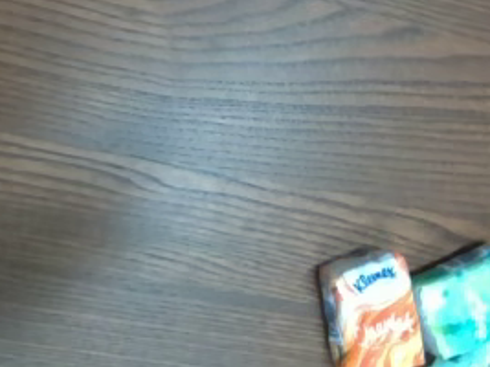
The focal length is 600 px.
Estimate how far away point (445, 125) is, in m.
0.402
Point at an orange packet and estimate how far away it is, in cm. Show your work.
Pixel: (369, 311)
Edges: (328, 325), (415, 307)
Size in the image = √((415 - 328)² + (325 - 307)²) = 89 px
Physical size ≈ 5.4 cm
Distance from the camera = focal length · physical size / size in the image = 600 · 5.4 / 89 = 36.4 cm
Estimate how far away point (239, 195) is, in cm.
37.5
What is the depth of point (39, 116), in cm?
34.9
